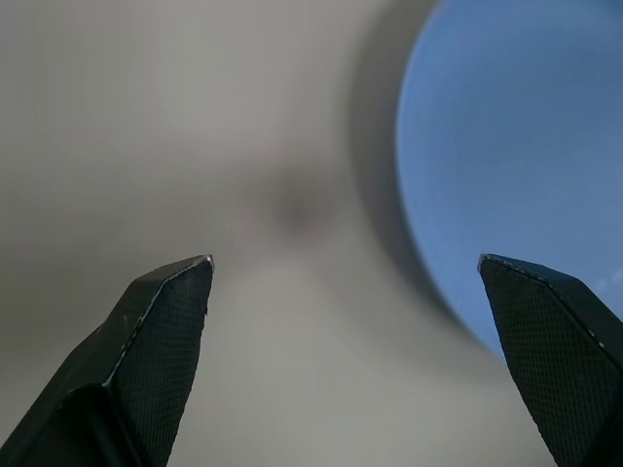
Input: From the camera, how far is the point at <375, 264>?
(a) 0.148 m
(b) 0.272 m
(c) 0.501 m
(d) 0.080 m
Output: a
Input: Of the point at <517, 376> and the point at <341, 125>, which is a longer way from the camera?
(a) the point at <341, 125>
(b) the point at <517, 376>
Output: a
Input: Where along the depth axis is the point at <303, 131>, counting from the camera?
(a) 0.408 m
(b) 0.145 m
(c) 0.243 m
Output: b
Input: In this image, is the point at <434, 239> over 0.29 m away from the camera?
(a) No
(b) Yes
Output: a
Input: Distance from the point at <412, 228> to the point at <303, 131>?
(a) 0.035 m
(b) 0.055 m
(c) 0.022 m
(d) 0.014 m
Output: b
